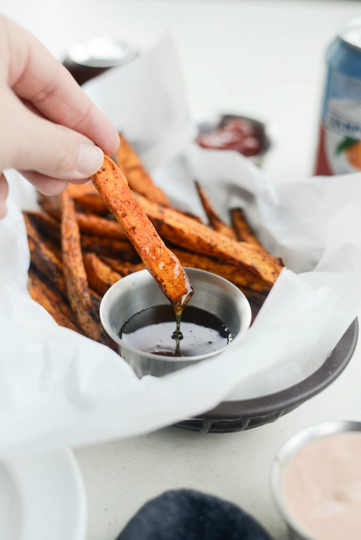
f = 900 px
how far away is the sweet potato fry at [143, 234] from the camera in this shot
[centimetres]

The range from the camera to the sweet potato fry at [143, 234] is 41.1 centimetres.

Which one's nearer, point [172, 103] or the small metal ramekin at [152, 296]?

Looking at point [172, 103] and the small metal ramekin at [152, 296], the camera sits closer to the small metal ramekin at [152, 296].

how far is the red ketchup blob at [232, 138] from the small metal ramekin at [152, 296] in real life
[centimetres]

Straight-line distance, the small metal ramekin at [152, 296] to the red ketchup blob at [232, 138]: 19.0 centimetres.

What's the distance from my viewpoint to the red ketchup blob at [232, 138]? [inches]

The camera sees the red ketchup blob at [232, 138] at a depth of 23.4 inches.

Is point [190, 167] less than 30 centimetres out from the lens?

No.

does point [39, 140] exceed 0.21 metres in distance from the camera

Yes.

